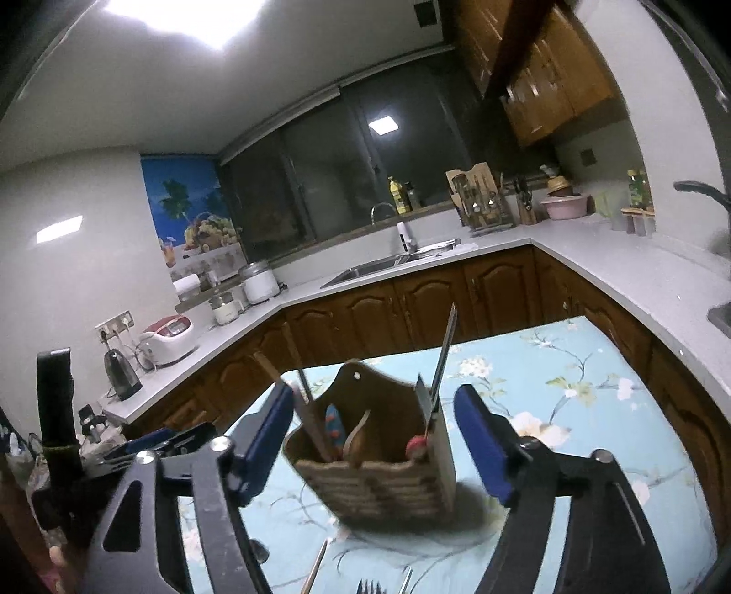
Tell me the distance between the camera and pixel 251,360. [m] Approximately 1.35 meters
Tell me the distance between the camera and the knife at 443,352. [m] Approximately 0.23 meters
Tell me the distance between the camera and pixel 271,509. [m] Approximately 0.31 meters
Tell me the distance between the camera and pixel 266,186. [m] Approximately 2.14 meters
Tell me the distance between the camera and the wooden utensil holder at 382,466. [m] Approximately 0.21 meters
Tell me the distance between the camera and pixel 319,99. [m] Approximately 1.71 meters
depth from camera for pixel 473,153
[m] Approximately 1.61 meters
